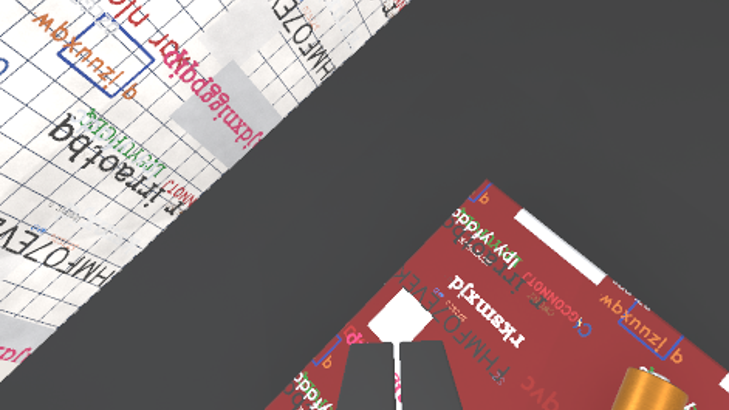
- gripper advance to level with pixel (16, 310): 28.0 cm
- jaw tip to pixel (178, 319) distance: 14.4 cm
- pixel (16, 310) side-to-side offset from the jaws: left by 23.3 cm
